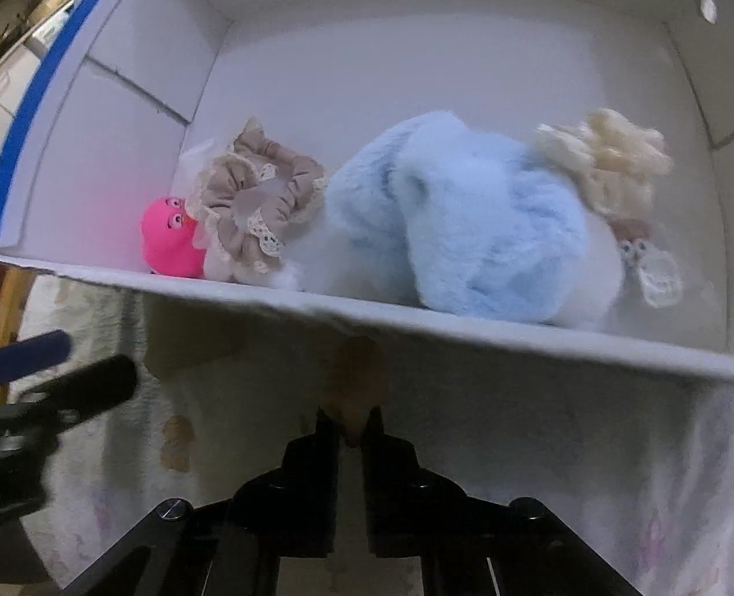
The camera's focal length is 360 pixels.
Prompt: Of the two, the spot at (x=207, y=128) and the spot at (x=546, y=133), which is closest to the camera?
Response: the spot at (x=546, y=133)

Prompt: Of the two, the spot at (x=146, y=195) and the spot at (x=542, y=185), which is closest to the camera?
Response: the spot at (x=542, y=185)

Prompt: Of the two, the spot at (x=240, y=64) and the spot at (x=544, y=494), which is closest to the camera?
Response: the spot at (x=544, y=494)

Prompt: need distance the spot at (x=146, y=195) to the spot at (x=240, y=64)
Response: 0.114 meters

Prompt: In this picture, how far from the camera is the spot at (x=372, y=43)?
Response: 0.174 meters

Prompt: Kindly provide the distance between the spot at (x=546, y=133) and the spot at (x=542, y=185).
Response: 0.022 meters

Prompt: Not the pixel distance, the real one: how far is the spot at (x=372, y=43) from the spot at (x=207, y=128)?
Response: 0.119 meters

